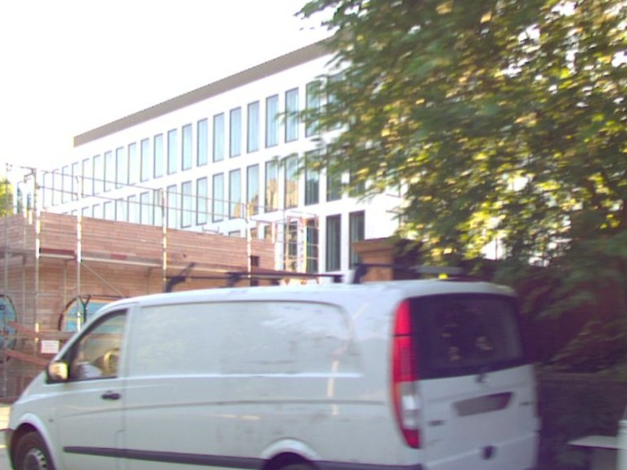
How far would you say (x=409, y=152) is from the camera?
6563mm

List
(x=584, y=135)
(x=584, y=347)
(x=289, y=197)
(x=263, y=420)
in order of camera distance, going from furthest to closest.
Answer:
1. (x=289, y=197)
2. (x=584, y=347)
3. (x=584, y=135)
4. (x=263, y=420)

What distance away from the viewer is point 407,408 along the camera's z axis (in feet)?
15.6

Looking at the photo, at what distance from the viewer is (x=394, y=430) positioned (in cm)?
475

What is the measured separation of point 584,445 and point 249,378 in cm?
284

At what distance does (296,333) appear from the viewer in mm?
5415

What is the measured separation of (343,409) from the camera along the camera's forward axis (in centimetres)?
504

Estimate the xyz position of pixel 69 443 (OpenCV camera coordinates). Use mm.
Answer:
(-2125, 1774, 7051)

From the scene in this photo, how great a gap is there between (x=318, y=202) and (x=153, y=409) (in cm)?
3999

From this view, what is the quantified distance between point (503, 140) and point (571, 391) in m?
2.39

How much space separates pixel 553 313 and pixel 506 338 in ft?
1.96

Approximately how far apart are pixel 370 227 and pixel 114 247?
72.2 ft

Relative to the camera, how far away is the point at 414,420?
476cm

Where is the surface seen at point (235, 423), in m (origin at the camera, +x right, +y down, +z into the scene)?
(-0.55, 1.29, 5.65)

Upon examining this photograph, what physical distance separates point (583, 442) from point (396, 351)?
2108mm

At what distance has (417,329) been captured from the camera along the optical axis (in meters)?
4.89

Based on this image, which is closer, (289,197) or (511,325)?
(511,325)

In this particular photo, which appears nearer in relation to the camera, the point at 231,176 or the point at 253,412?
the point at 253,412

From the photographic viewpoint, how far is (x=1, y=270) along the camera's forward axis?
72.5 ft

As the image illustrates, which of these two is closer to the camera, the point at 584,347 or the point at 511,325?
the point at 511,325

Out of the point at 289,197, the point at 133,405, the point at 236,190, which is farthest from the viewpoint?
the point at 236,190

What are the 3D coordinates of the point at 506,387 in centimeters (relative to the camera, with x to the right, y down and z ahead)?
(134, 103, 551)

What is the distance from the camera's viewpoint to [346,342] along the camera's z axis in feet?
16.9
